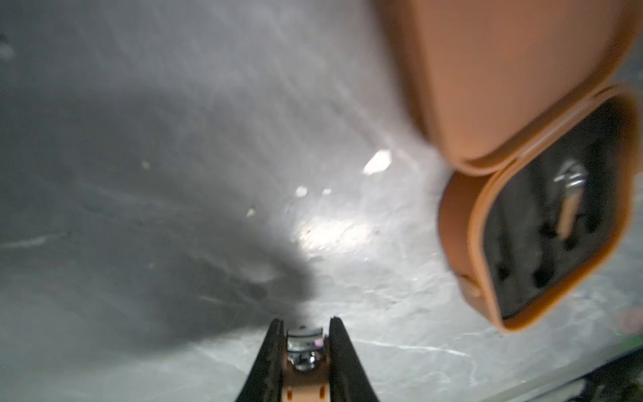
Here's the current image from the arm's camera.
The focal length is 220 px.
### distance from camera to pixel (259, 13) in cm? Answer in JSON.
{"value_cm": 7.1}

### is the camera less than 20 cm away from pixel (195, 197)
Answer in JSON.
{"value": true}

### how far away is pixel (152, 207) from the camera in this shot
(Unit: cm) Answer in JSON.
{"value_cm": 7.8}

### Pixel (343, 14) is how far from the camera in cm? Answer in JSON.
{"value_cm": 7.7}

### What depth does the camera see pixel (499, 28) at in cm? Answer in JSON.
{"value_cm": 7.4}

